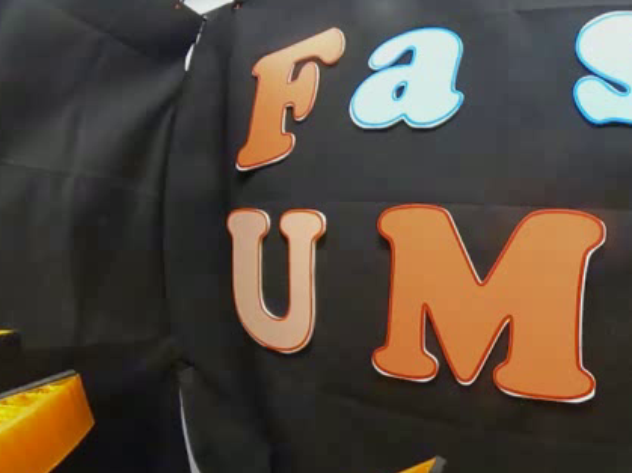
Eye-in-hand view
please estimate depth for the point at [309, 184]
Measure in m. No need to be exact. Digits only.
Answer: 0.88
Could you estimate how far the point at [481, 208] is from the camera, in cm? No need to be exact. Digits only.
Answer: 67
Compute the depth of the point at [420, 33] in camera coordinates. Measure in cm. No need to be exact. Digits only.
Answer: 80
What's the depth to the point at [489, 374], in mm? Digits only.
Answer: 637
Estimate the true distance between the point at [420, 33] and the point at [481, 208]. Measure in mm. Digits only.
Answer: 401
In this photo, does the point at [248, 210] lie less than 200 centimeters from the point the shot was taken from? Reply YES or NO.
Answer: YES
